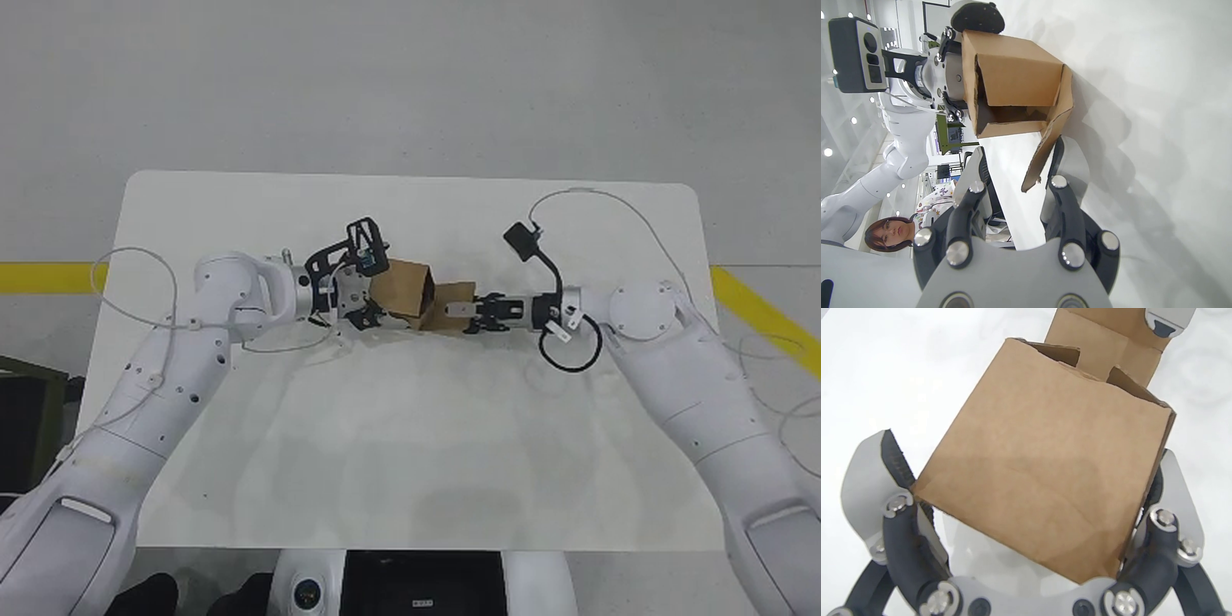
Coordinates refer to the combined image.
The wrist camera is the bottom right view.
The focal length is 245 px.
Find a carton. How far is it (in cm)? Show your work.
Location: (1048, 466)
Edge pixels: (961, 409), (1141, 503)
Apparent size = √((1141 - 961)² + (503 - 409)²) = 203 px
Physical size ≈ 8.0 cm
Distance from the camera = focal length × physical size / apparent size = 245 × 8.0 / 203 = 9.7 cm
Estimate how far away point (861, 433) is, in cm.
17.9
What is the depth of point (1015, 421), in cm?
9.9
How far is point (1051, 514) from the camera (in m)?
0.088
